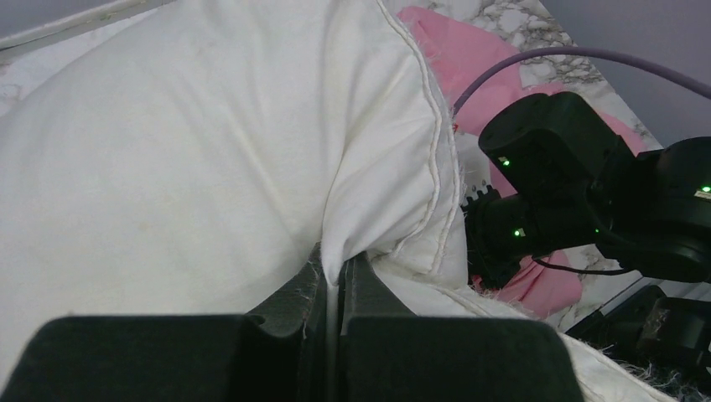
Query: quick check: the pink pillowcase at x=453, y=50 or the white pillow at x=184, y=142 closer to cam?
Result: The white pillow.
Query: Does the camera see the spot at pixel x=44, y=54 from a shorter distance than the spot at pixel x=207, y=125? Answer yes or no.
Result: No.
Query: What's the depth of the spot at pixel x=234, y=134 in this frame?
Result: About 18.4 cm.
Query: In this image, is the spot at pixel x=675, y=127 over 80 cm away from the camera? Answer yes or no.
Result: No.
Query: Kindly provide the distance between the pink pillowcase at x=453, y=50 and the spot at pixel x=675, y=127.
Result: About 36.7 cm.
Query: What's the depth of the spot at pixel x=230, y=299 in this frame?
Result: About 17.5 cm.
Query: what is distance of the spot at pixel x=496, y=97 to the camera
Result: About 51.7 cm.
